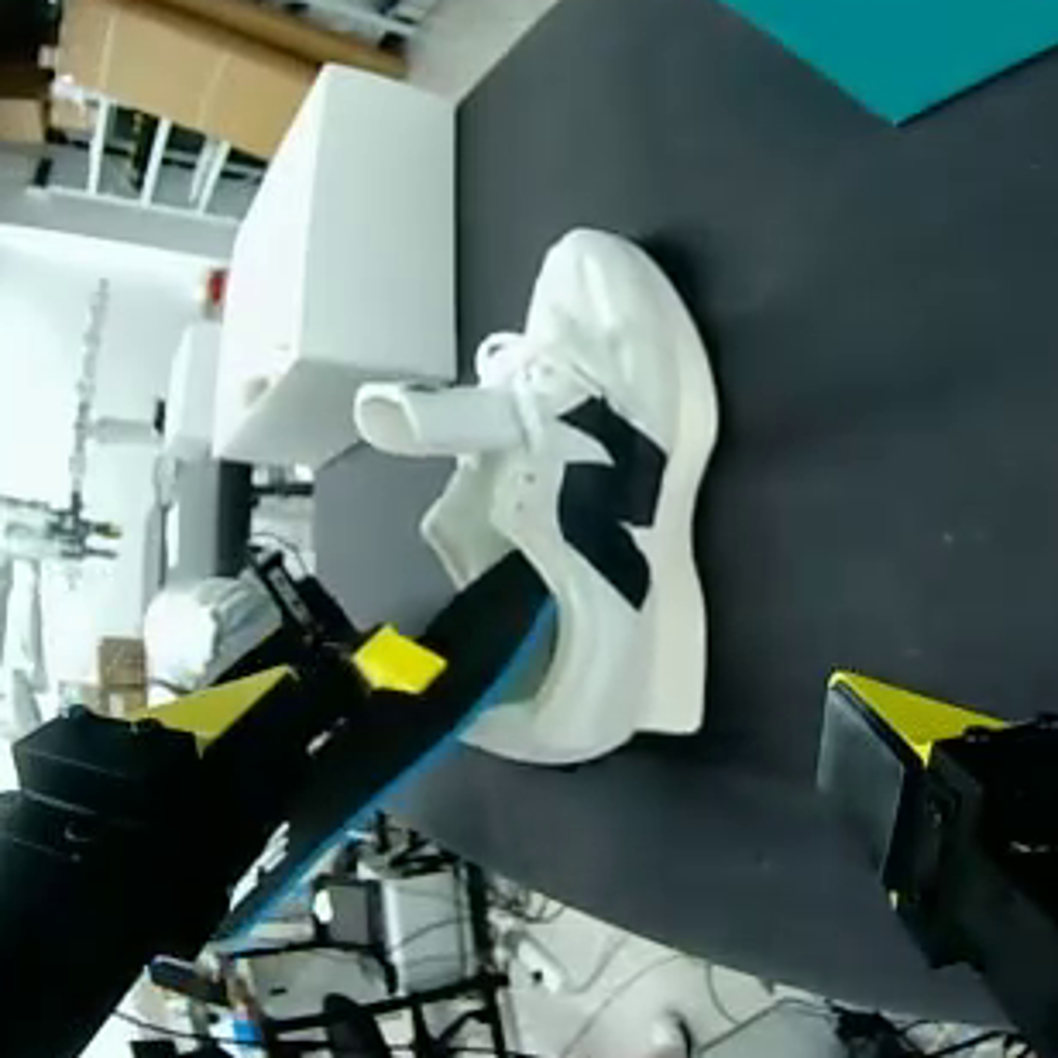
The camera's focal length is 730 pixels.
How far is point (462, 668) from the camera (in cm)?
31.0
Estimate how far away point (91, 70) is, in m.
2.742
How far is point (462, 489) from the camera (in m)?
0.359
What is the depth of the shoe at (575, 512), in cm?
36.6
